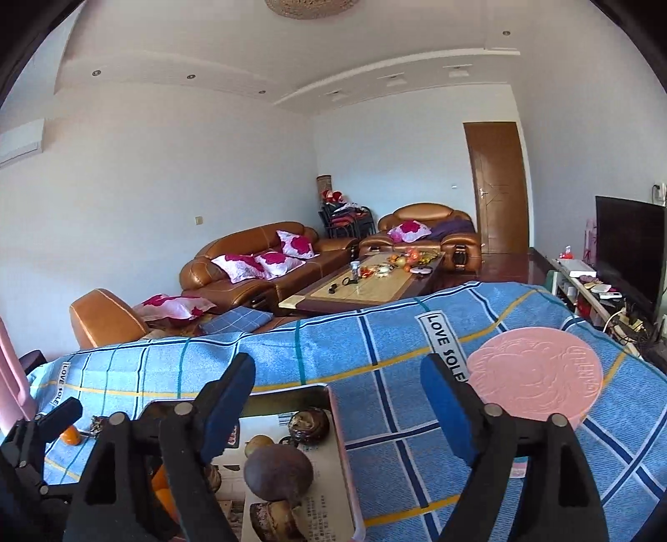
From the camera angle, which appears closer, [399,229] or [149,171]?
[149,171]

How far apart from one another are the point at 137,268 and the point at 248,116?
251.6 centimetres

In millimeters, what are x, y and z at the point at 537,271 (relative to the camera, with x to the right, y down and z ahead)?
(2593, -200, 2545)

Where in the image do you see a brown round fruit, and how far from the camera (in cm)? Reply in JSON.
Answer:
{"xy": [278, 473], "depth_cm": 13.5}

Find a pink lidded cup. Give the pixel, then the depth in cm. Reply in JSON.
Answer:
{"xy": [536, 377], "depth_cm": 11.8}

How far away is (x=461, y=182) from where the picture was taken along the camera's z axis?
337.2 centimetres

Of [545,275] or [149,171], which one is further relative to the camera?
[545,275]

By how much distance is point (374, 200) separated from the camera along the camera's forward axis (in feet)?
13.28

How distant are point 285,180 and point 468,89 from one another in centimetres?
335.8

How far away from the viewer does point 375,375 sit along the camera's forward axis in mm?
248

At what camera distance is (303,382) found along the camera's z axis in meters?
0.26

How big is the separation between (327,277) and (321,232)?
8.022 ft

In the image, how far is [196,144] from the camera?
2260 millimetres

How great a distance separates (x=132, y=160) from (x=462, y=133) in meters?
4.33

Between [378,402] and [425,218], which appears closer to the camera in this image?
[378,402]

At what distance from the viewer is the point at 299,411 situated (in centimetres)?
22.9

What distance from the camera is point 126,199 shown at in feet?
5.49

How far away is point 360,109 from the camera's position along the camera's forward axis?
3626 millimetres

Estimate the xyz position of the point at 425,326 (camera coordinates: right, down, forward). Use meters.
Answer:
(0.100, 0.044, 0.272)
